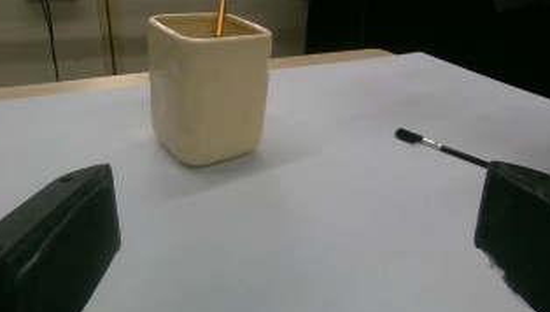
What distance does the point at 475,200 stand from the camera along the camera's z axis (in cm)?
32.8

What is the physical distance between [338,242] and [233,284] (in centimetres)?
8.1

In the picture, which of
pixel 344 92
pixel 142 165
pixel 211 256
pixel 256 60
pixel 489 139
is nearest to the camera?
pixel 211 256

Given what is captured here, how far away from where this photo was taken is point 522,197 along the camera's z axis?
7.9cm

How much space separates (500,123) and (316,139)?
0.250 meters

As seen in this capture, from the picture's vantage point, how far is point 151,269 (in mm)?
226

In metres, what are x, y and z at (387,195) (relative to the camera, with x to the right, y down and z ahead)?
(0.093, 0.033, 0.320)

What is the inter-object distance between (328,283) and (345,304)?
0.017 meters

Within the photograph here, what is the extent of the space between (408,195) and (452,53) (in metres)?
1.137

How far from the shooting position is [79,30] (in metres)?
1.340

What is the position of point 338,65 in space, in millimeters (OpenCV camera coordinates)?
(102, -145, 611)

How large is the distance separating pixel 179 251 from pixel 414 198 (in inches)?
7.64

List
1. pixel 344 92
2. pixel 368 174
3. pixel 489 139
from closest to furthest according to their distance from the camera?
pixel 368 174
pixel 489 139
pixel 344 92

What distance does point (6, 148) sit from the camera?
0.316 meters

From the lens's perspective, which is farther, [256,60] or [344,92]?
[344,92]

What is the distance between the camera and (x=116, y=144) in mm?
338

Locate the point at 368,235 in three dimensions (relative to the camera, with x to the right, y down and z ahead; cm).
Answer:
(6.7, 5.7, 27.4)

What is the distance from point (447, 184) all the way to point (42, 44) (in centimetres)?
140.6

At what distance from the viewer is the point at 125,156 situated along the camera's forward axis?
324 mm

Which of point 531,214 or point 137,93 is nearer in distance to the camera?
point 531,214

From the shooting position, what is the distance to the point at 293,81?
0.527 metres

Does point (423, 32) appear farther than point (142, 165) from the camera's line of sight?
Yes

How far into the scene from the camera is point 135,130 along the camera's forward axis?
0.364 meters
